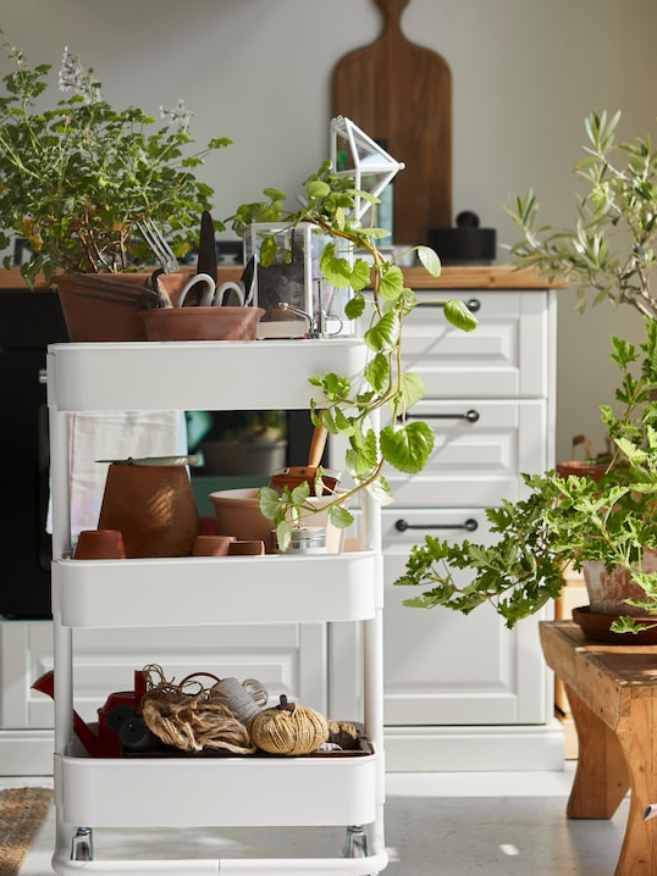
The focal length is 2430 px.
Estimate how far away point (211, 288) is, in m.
3.13
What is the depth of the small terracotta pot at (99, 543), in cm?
309.5
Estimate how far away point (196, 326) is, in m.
3.09
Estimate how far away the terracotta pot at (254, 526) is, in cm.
317.6
